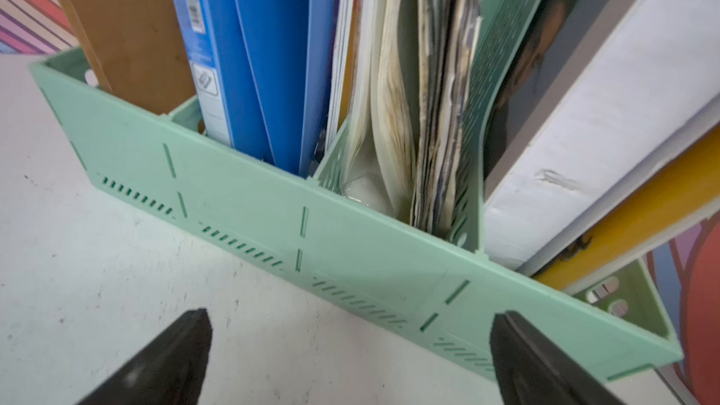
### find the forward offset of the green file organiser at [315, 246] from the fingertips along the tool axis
Approx. 5.9 centimetres

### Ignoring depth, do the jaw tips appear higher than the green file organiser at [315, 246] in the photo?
No

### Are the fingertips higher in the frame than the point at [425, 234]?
No

